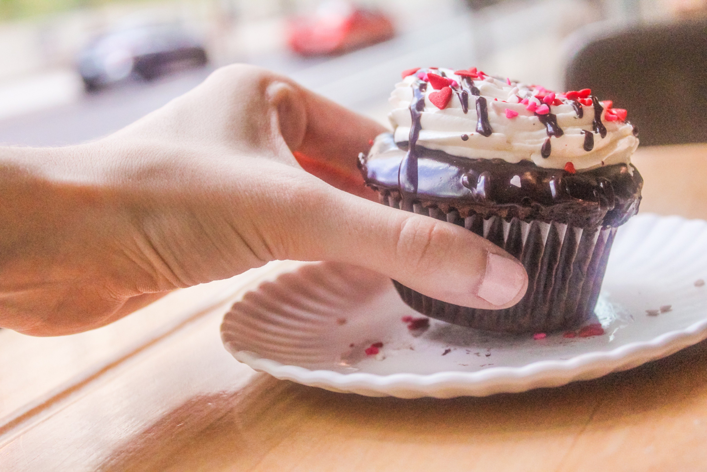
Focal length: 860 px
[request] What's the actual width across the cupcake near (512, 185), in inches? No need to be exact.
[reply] The physical width of the cupcake near (512, 185) comes out to 3 in.
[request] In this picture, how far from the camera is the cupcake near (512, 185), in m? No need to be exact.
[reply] In camera coordinates, the cupcake near (512, 185) has a depth of 0.22 m.
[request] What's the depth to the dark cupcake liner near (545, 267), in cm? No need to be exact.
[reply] Along the camera's viewing axis, the dark cupcake liner near (545, 267) is 24 cm out.
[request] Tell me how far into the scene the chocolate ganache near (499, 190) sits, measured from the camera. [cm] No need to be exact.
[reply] The z-distance from the camera to the chocolate ganache near (499, 190) is 22 cm.
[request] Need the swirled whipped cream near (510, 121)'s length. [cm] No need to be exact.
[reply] The estimated length of the swirled whipped cream near (510, 121) is 7 cm.
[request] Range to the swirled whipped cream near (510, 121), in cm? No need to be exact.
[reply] The depth of the swirled whipped cream near (510, 121) is 23 cm.
